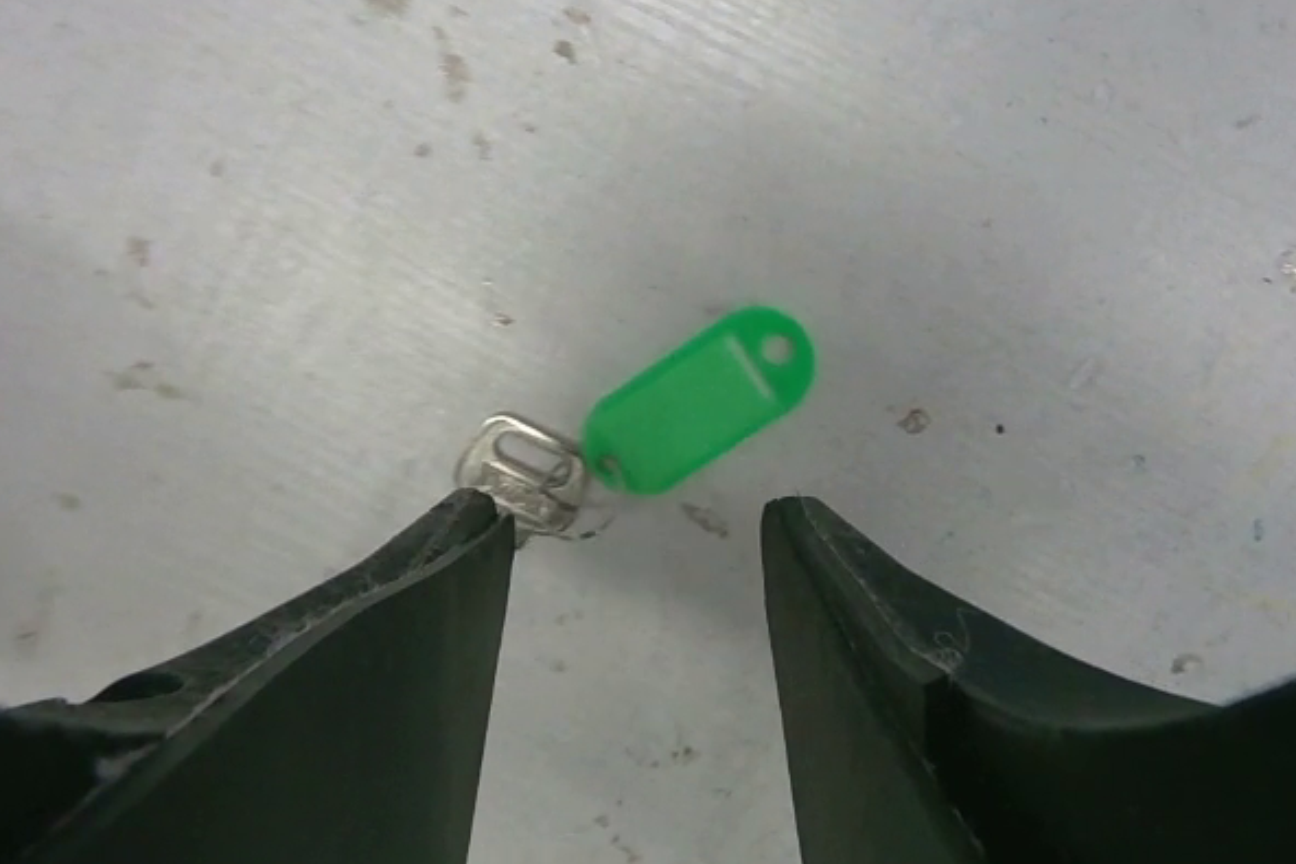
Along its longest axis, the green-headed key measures 2 inches.
